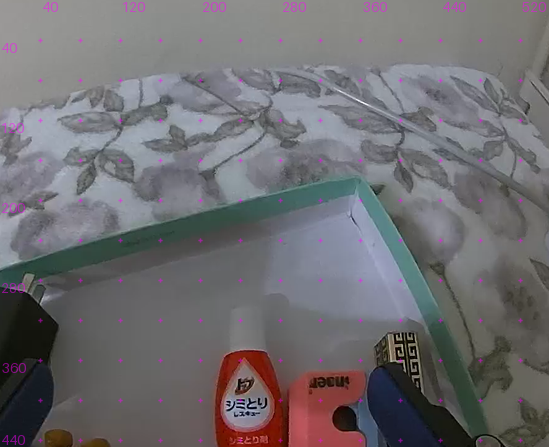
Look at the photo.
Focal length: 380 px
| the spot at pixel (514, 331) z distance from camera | 18.2 cm. |
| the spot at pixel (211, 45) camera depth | 30.7 cm. |
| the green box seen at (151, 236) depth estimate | 17.9 cm. |
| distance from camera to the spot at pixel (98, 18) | 26.5 cm. |
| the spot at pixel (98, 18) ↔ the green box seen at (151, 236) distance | 21.9 cm. |
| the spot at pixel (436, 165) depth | 25.0 cm. |
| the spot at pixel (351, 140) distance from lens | 25.9 cm. |
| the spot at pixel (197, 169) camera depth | 23.7 cm. |
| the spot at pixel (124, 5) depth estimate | 26.3 cm. |
